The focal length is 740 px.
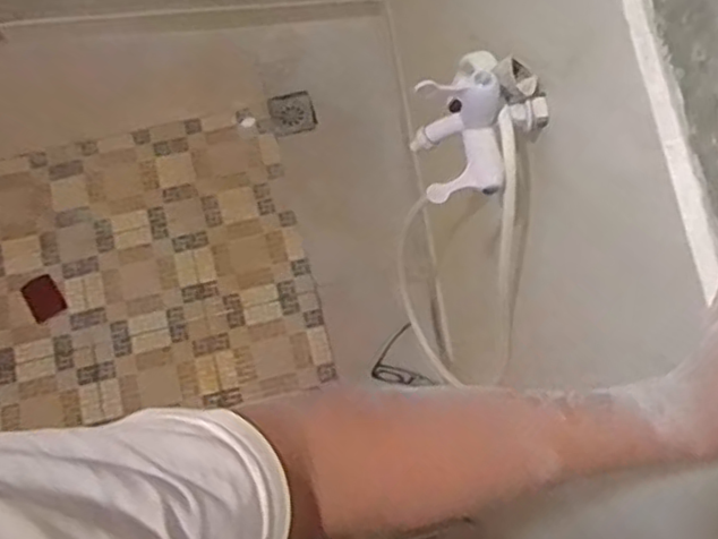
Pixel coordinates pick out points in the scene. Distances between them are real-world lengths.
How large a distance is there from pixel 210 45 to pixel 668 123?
1.586 m

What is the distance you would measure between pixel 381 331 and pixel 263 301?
282mm

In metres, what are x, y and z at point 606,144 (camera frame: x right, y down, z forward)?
(0.304, -0.154, 0.904)

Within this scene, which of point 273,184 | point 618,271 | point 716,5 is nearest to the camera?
point 716,5

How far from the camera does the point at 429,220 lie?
160.1 cm

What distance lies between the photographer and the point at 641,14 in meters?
0.583

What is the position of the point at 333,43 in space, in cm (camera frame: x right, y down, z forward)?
(-6.6, -58.3, 189.6)

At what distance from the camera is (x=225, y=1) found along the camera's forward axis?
1.923 m

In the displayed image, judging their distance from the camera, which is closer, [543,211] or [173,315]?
[543,211]

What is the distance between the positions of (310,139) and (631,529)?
1402 mm

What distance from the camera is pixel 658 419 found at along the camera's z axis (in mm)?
427

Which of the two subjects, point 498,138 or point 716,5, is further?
point 498,138

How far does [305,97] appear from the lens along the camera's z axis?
1.903 metres

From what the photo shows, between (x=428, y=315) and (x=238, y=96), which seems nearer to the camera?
(x=428, y=315)

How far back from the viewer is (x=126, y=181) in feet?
5.968

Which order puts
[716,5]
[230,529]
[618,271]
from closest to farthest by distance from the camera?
[230,529]
[716,5]
[618,271]

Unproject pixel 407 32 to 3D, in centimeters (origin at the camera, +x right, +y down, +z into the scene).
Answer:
(12.1, -59.7, 184.9)

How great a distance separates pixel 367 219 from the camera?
172.4 centimetres

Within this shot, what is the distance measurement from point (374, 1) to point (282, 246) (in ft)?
2.221

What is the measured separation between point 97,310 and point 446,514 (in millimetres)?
1415

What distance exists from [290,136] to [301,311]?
18.92 inches

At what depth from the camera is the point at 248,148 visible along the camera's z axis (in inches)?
73.24

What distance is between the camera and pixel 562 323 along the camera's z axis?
0.958 m
